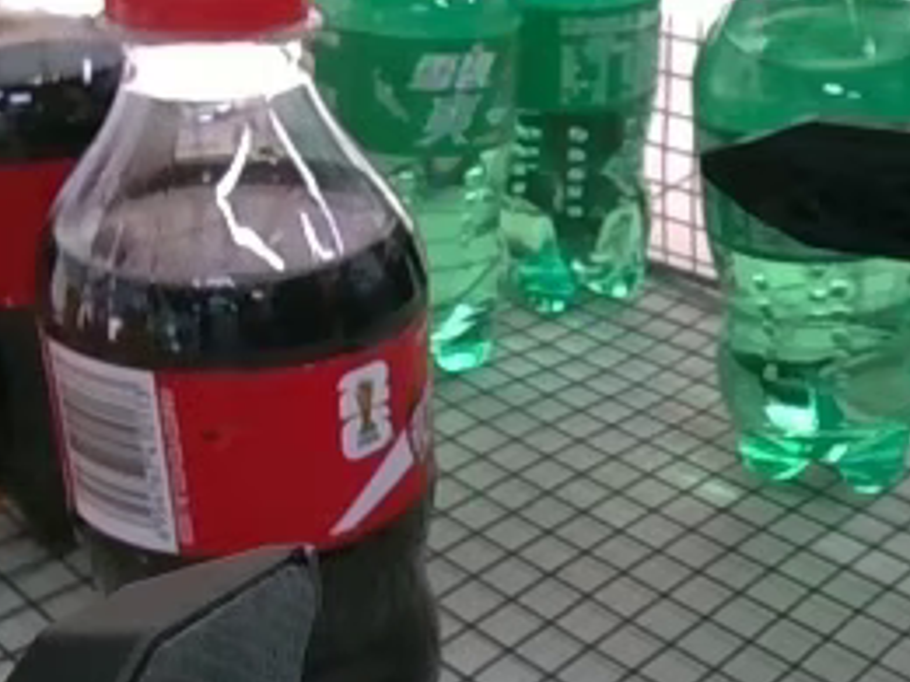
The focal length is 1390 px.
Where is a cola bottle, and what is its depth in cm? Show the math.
Position in the image: (236, 267)
Opposite edges: (47, 354), (425, 346)
Apparent size = sqrt((425 - 47)**2 + (354 - 346)**2) = 378 px
Real size ~ 5.8 cm
Distance = focal length * real size / apparent size = 1390 * 5.8 / 378 = 21.3 cm
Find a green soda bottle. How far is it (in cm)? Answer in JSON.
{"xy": [575, 215], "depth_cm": 43.2}
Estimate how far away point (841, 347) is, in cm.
33.3
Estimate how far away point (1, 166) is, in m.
0.268
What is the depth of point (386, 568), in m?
0.235
